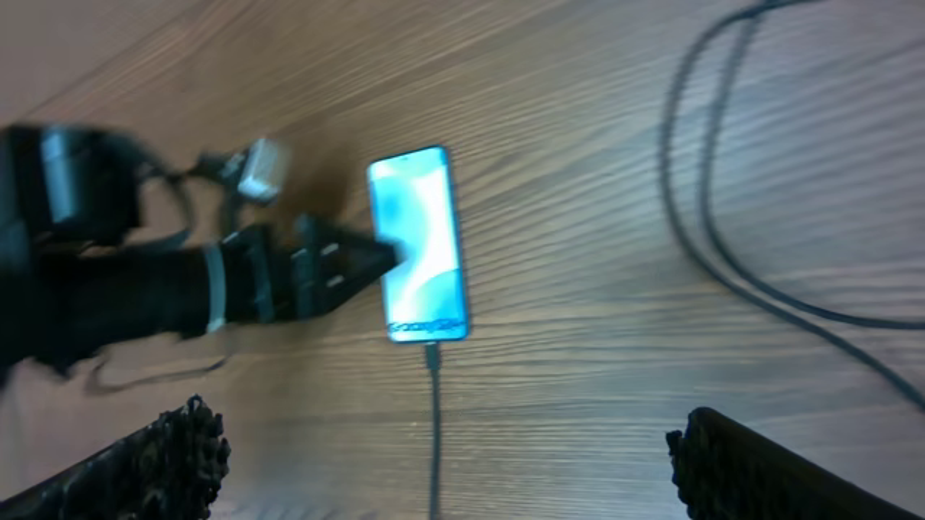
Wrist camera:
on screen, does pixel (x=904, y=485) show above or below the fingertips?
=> Below
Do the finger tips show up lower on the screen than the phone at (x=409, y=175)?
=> Yes
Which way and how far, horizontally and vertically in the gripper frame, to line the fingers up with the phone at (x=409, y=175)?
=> Left: 0.042 meters and down: 0.028 meters
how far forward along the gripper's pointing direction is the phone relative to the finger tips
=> Around 0.308 meters
